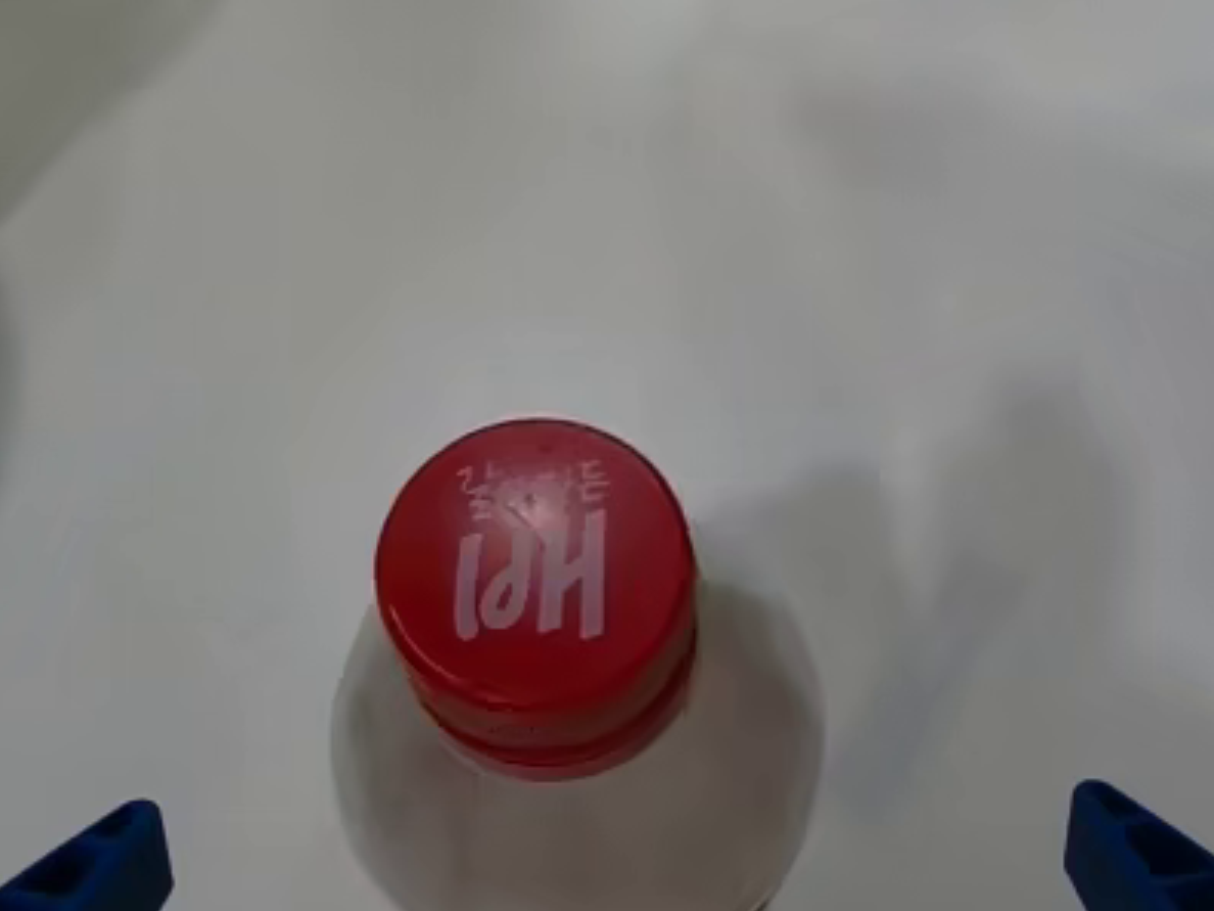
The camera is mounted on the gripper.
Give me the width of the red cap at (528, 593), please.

2.9 cm

